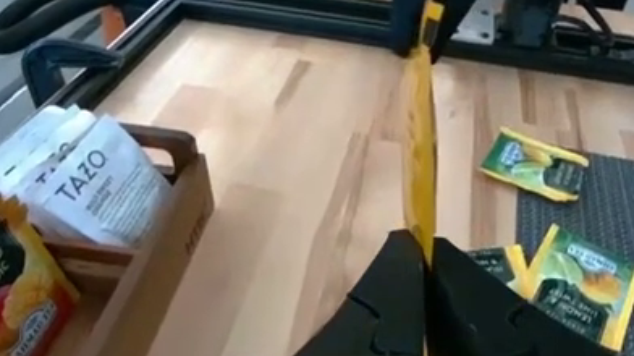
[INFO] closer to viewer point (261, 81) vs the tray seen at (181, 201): the tray seen at (181, 201)
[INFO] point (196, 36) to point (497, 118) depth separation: 10.1 cm
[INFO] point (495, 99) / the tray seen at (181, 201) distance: 30.1 cm
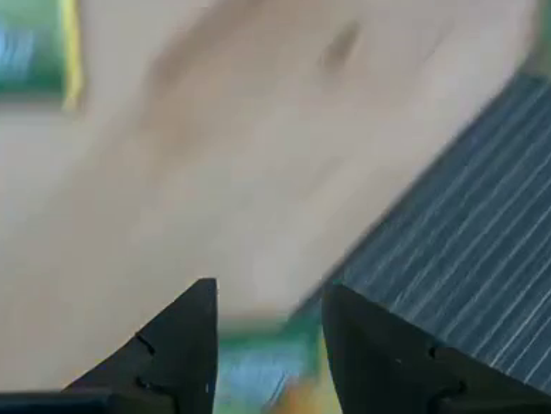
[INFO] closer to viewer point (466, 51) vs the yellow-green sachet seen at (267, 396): the yellow-green sachet seen at (267, 396)
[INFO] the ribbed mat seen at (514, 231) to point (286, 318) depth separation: 2.7 cm
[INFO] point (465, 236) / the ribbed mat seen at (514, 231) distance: 2.2 cm
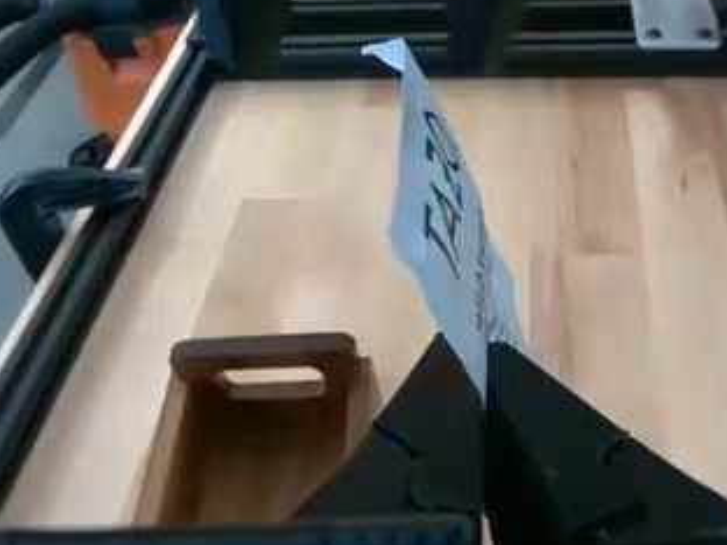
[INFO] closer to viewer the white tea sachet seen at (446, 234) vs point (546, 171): the white tea sachet seen at (446, 234)
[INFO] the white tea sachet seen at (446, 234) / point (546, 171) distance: 33.0 cm
